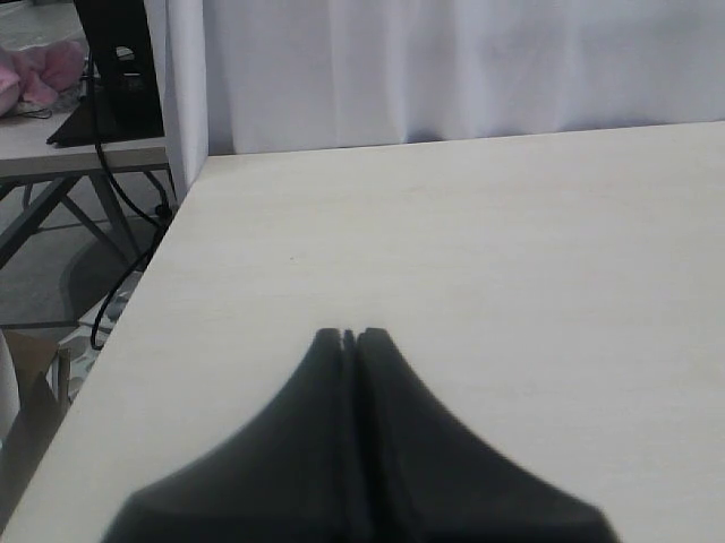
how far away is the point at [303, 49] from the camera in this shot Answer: 663 mm
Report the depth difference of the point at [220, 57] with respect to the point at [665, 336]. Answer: 267 mm
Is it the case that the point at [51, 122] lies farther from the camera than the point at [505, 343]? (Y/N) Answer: Y
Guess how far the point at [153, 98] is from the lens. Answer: 864 mm
